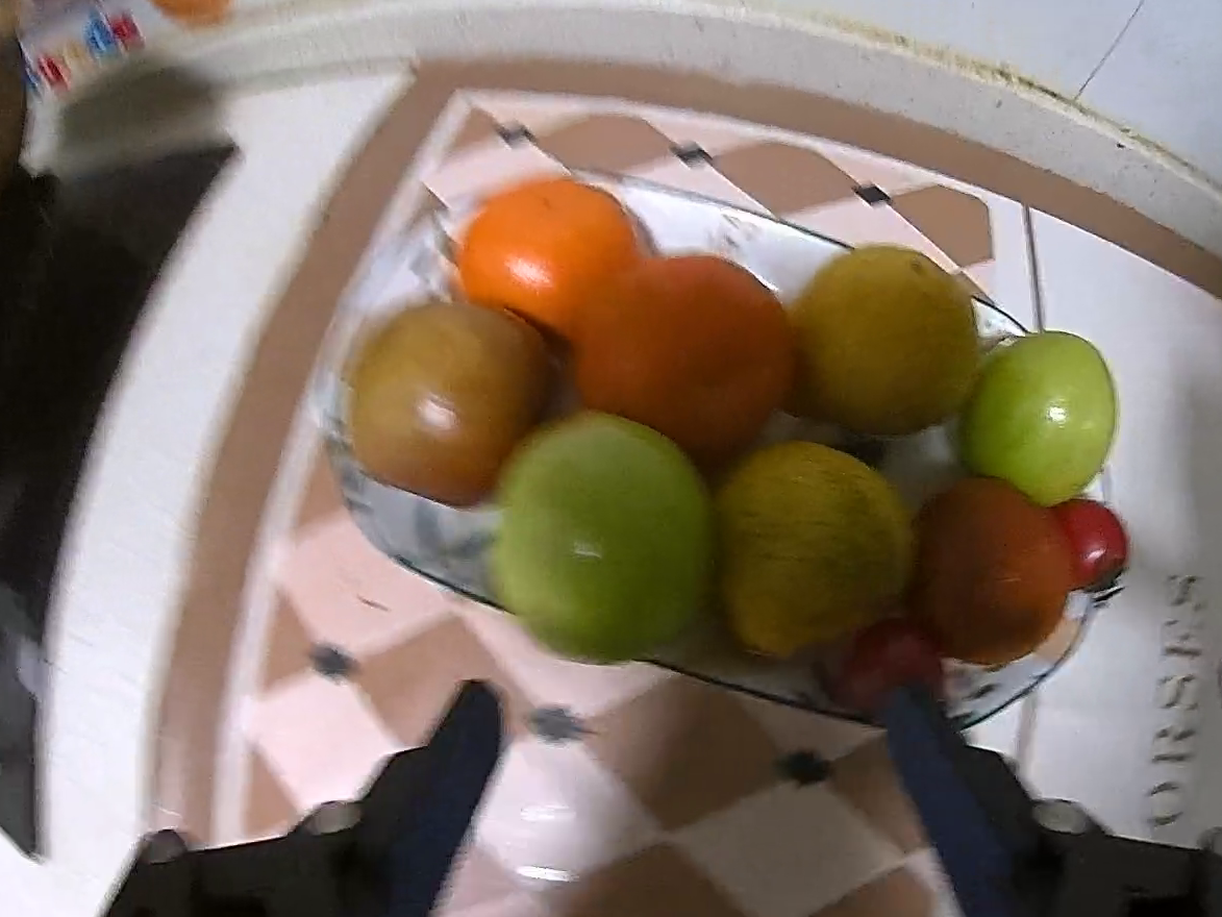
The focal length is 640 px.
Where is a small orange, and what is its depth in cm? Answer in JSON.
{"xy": [684, 342], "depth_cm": 16.3}
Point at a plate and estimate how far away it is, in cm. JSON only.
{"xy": [435, 539], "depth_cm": 19.1}
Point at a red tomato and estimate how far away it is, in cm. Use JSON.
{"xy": [1095, 535], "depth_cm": 17.7}
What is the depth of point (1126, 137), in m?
0.236
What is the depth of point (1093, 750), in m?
0.207
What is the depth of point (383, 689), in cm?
19.6
